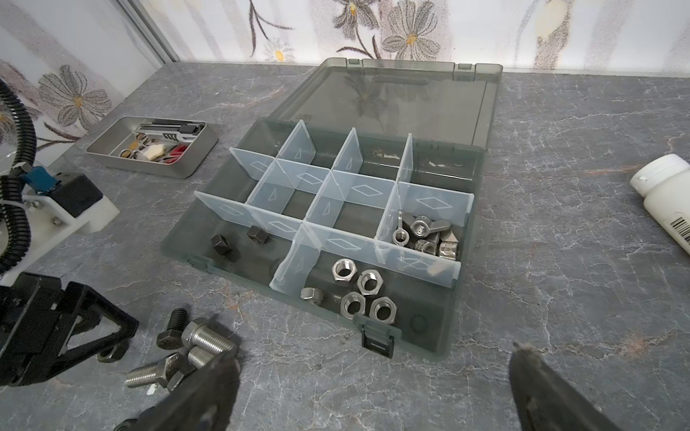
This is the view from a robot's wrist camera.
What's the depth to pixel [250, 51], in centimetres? 61.9
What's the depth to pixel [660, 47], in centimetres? 32.6
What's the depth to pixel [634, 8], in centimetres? 31.1
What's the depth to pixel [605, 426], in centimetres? 5.9
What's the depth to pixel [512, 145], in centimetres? 32.6
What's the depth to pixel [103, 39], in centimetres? 61.4
